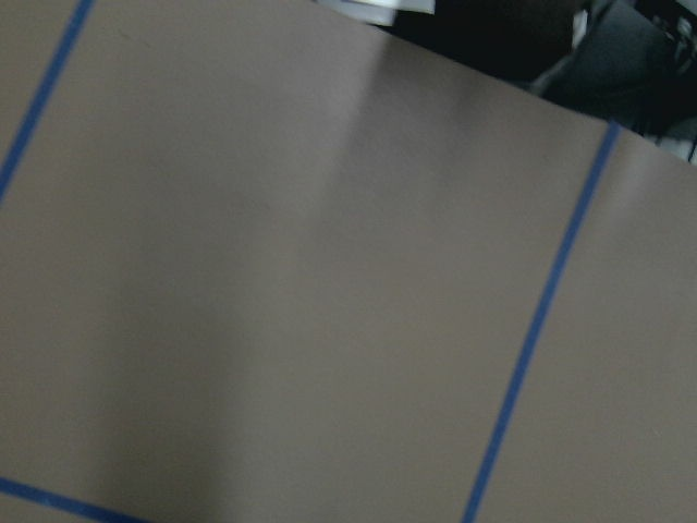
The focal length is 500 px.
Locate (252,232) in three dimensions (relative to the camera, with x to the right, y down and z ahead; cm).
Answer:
(-7.0, -1.9, 36.1)

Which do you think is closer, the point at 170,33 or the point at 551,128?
the point at 170,33

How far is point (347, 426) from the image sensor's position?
1.202 feet

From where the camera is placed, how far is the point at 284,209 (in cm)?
36.5

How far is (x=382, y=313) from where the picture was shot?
371 mm

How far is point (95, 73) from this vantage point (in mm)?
352

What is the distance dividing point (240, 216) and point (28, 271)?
147 mm

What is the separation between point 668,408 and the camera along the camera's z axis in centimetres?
39.8

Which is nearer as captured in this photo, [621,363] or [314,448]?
[314,448]

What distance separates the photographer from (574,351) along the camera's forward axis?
389 mm

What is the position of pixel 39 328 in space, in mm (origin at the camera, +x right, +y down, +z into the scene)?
(-211, 47, 342)

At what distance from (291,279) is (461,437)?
6.81 inches

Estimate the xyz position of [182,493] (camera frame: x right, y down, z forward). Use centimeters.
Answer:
(-11.7, 16.3, 35.1)

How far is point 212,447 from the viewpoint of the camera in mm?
354

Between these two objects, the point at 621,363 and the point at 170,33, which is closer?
the point at 170,33

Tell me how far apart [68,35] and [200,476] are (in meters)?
0.322

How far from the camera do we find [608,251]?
15.56 inches

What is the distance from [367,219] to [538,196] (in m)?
0.135

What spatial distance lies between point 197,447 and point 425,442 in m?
0.164

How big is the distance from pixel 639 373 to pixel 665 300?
0.062 meters

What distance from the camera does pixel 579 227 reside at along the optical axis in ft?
1.288
